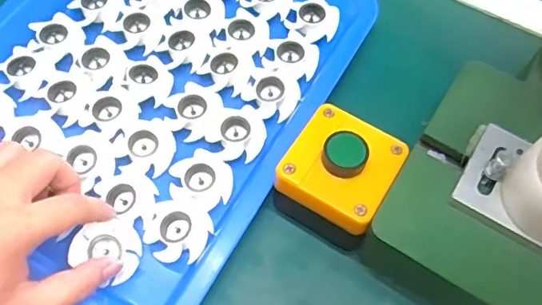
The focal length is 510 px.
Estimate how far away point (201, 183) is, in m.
0.360
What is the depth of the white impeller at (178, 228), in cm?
35.0
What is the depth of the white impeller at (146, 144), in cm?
37.9
